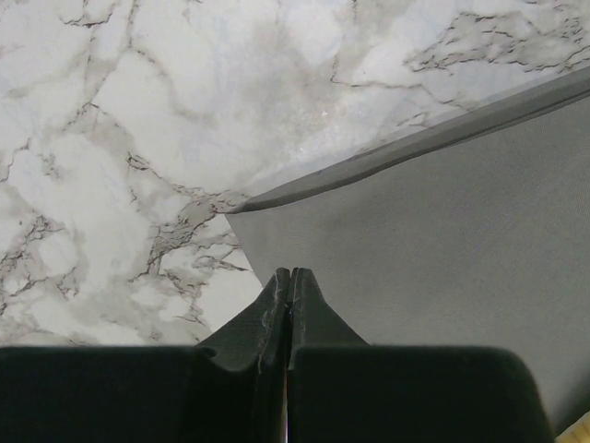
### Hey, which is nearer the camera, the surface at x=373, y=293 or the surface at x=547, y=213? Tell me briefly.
the surface at x=547, y=213

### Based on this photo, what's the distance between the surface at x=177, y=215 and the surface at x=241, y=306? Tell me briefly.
Looks like 6.4 centimeters.

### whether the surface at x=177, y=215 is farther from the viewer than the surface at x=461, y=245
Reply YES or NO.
YES.

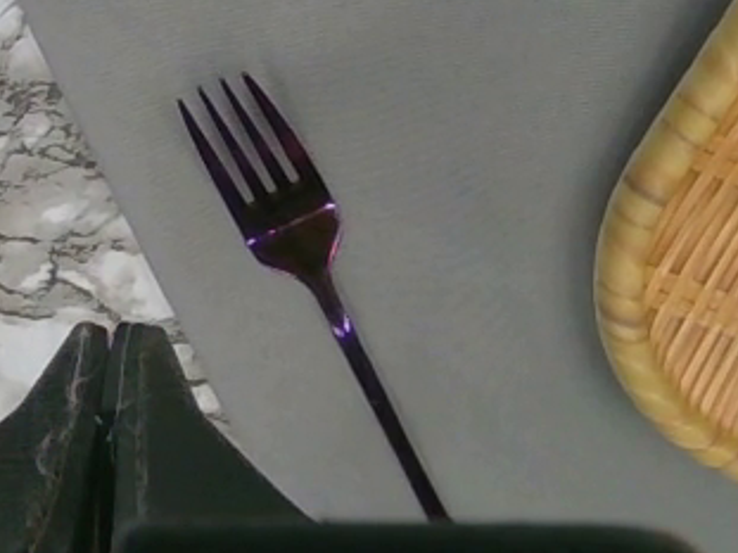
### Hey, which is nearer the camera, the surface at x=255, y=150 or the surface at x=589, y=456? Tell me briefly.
the surface at x=255, y=150

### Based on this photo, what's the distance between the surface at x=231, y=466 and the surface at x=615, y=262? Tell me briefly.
Looks like 16.2 centimeters.

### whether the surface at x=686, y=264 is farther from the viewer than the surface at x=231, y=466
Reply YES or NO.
YES.

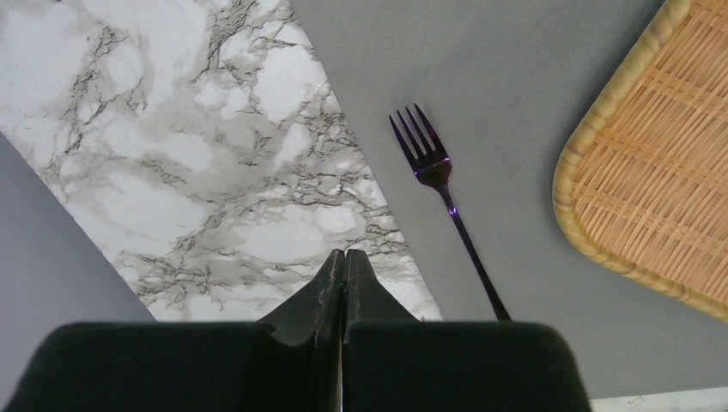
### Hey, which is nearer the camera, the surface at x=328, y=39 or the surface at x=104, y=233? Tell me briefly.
the surface at x=328, y=39

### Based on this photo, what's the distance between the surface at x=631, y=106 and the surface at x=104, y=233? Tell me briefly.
Looks like 42.3 centimeters.

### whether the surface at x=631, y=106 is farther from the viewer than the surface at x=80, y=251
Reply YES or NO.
NO.

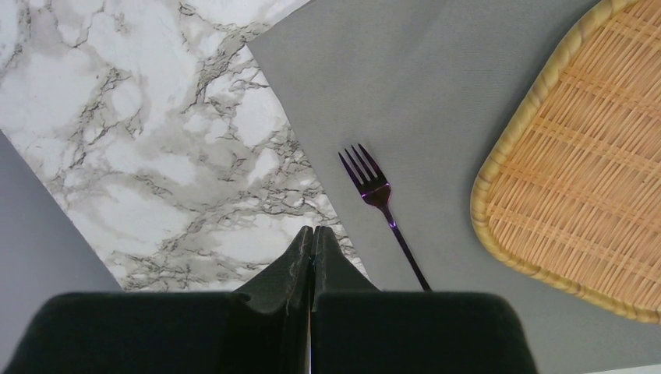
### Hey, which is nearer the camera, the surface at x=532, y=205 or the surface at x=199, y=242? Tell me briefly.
the surface at x=532, y=205

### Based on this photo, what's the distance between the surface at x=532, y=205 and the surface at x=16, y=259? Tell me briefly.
Looks like 49.2 centimeters.

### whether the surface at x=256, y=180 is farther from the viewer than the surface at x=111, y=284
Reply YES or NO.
NO.

